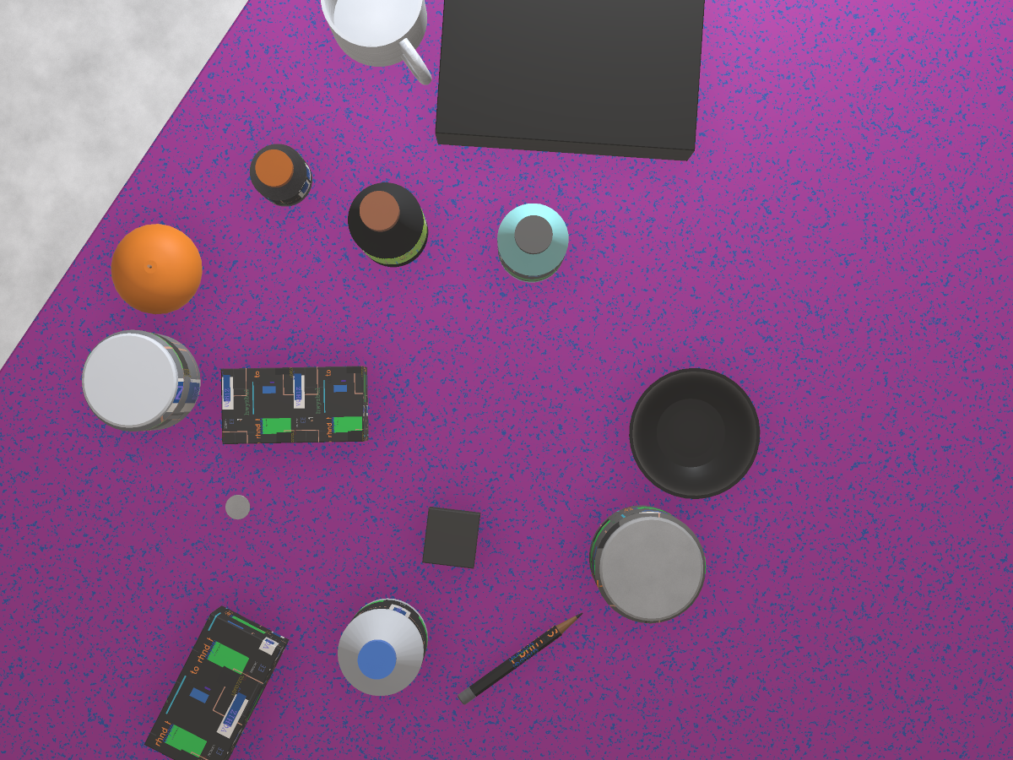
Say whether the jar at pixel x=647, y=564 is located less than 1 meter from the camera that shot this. no
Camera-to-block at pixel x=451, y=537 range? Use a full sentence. In camera coordinates, the block at pixel x=451, y=537 has a depth of 2.04 meters.
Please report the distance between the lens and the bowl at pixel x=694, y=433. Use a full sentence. The bowl at pixel x=694, y=433 sits 2.08 meters from the camera.
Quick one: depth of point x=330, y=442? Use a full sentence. Measured from the camera, point x=330, y=442 is 2.01 meters away.
